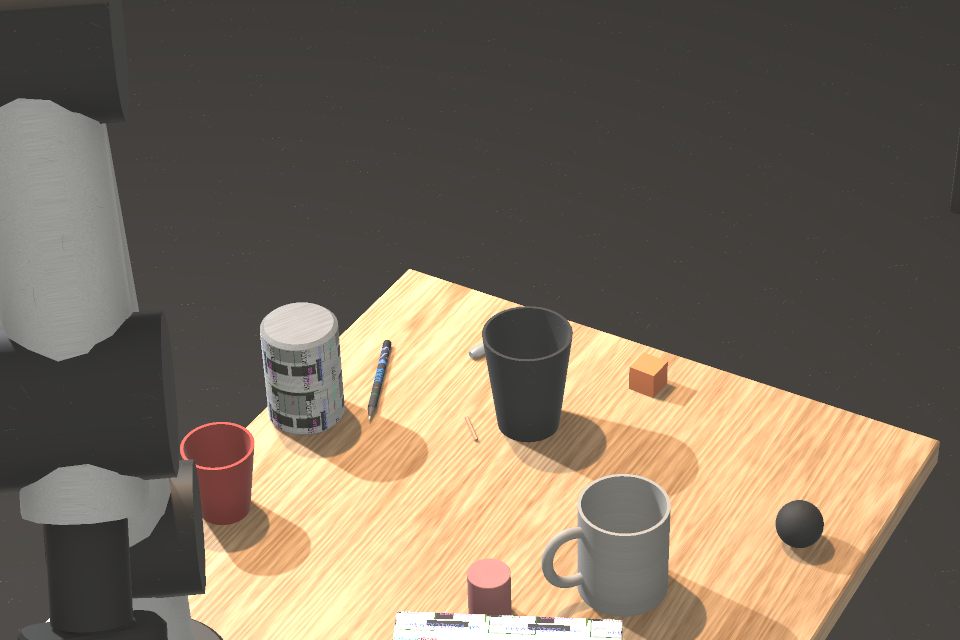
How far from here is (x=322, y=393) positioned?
2073mm

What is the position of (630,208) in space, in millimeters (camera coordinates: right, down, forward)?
(255, -189, 3708)

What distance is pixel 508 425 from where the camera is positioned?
6.818ft

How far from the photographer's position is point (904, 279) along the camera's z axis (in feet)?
11.564

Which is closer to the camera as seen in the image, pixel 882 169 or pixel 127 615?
pixel 127 615

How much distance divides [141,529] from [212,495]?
316 millimetres

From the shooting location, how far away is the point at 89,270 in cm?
133.3

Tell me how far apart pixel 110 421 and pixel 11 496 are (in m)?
1.892

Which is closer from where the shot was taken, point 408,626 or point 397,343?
point 408,626

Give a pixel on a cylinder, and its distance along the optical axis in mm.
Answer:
[489, 588], 1859 mm

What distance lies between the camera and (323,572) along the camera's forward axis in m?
1.948

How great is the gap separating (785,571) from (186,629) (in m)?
0.535

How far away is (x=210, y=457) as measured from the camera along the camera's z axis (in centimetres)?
201.4

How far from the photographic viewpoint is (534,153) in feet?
12.644

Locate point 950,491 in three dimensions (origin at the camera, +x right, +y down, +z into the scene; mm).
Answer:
(670, 244, 3112)

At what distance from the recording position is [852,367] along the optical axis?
3.345 meters

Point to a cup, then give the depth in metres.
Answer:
(222,469), 1.949 metres

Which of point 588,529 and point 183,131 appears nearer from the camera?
point 588,529

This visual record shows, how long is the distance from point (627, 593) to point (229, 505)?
376 mm
